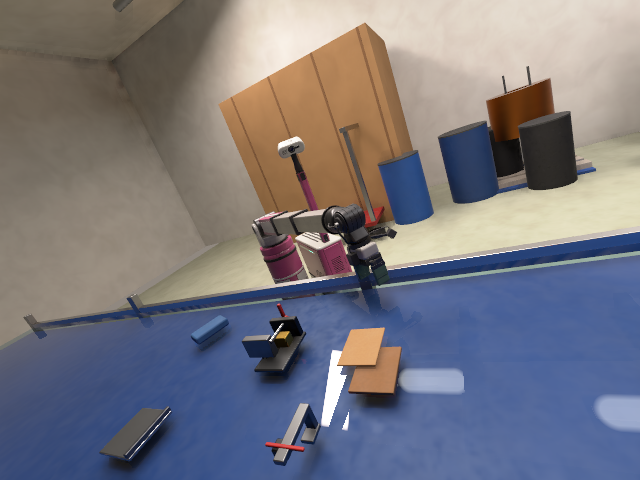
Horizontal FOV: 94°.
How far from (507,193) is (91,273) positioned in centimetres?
646.3

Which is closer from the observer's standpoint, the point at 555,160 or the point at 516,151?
the point at 555,160

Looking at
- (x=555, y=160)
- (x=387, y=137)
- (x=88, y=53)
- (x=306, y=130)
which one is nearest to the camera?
(x=555, y=160)

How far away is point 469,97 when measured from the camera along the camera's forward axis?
435.2cm

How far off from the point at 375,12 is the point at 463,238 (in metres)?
3.643

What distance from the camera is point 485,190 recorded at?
354.8cm

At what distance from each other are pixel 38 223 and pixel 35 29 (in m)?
2.958

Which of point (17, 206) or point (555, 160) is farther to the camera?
point (17, 206)

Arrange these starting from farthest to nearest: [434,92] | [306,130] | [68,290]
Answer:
1. [68,290]
2. [434,92]
3. [306,130]

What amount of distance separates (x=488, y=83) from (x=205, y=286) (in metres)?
4.950

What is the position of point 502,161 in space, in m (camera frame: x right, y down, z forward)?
(2.298, -0.989, 3.781)

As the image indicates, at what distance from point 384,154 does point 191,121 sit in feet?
14.472

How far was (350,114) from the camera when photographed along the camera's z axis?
3736 mm

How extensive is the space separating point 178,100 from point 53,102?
2006mm

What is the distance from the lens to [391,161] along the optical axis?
3.535 m

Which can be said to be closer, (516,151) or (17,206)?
(516,151)

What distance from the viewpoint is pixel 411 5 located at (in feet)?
13.660

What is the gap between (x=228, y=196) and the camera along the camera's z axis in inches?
260.19

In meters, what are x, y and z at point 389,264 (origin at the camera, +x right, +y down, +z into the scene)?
(0.670, 0.236, 2.893)

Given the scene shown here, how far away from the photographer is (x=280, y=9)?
15.614 ft

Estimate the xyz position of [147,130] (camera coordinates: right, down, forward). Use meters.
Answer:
(-3.829, -2.431, 6.665)

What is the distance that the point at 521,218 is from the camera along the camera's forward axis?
2.798m

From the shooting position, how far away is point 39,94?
5035 mm
